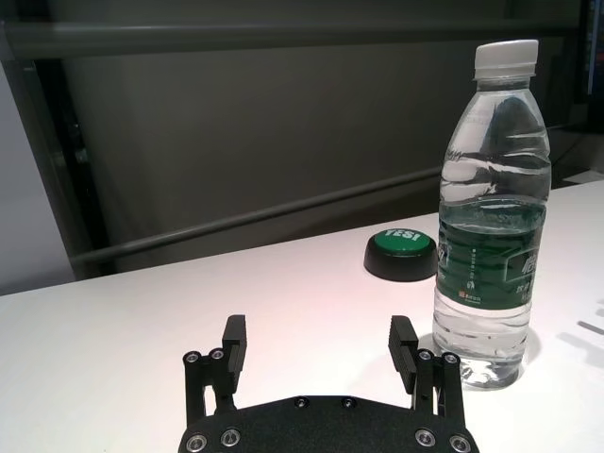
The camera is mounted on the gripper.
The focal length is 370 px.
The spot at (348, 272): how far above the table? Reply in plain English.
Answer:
It's 0.0 in up.
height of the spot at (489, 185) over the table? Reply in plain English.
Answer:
It's 5.7 in up.
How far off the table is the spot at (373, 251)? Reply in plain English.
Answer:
Its height is 1.1 in.
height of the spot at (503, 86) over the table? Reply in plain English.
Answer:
Its height is 7.9 in.
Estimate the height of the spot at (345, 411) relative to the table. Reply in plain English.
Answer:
It's 4.9 in up.
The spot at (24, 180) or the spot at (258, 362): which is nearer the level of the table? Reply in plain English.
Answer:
It's the spot at (258, 362).
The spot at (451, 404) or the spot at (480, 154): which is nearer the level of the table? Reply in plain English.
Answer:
It's the spot at (451, 404).
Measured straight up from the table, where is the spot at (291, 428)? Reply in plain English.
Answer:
It's 4.9 in up.
